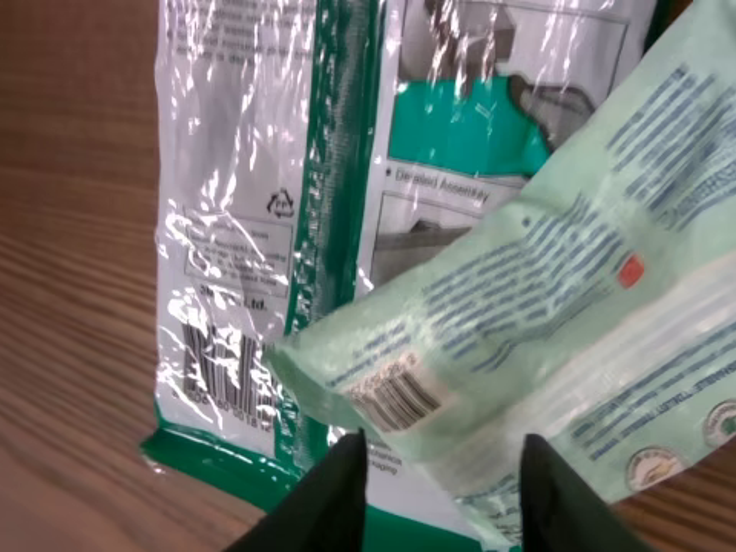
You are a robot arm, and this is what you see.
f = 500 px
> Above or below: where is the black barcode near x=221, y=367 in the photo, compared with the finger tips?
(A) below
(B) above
B
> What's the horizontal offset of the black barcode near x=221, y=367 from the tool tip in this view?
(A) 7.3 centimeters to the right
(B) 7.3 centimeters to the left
B
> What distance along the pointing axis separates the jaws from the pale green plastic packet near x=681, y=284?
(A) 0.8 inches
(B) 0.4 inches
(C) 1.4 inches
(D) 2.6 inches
A
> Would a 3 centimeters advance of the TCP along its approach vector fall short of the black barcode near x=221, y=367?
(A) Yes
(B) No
A
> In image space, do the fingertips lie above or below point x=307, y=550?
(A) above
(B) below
A
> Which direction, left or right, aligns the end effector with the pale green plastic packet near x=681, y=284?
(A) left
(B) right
B
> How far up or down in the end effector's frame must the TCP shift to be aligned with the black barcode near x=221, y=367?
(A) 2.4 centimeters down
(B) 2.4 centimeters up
A
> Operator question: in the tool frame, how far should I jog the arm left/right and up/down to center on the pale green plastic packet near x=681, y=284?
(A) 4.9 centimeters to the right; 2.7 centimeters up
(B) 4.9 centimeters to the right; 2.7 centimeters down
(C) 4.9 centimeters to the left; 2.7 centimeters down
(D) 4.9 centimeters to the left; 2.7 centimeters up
A
